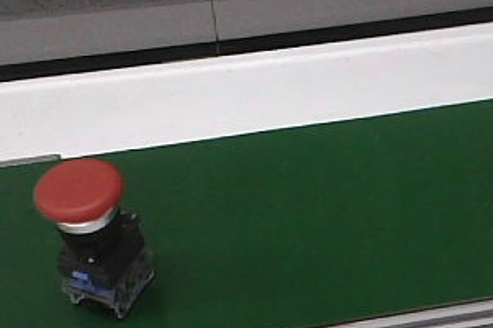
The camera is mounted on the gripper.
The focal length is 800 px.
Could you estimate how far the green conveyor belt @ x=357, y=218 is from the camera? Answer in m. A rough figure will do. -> The green conveyor belt @ x=357, y=218 sits about 0.44 m away.
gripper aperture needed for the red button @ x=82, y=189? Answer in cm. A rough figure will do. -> About 4 cm, judging by the image.
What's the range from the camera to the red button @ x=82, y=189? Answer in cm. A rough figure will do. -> I'd estimate 35 cm.
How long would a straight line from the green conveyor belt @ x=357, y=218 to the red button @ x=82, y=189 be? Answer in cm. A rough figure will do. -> roughly 15 cm
